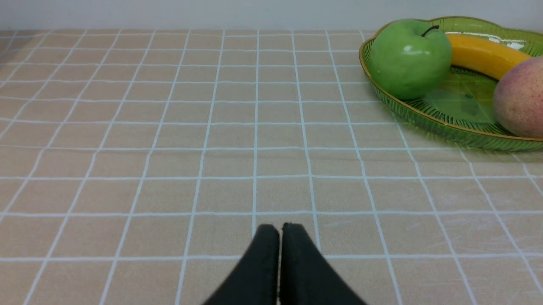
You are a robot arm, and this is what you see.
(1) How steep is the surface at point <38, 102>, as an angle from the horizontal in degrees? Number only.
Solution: 0
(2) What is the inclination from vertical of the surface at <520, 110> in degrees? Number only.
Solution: 1
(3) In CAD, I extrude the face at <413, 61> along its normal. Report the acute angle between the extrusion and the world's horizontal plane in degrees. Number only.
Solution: 26
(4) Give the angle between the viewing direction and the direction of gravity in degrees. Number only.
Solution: 50
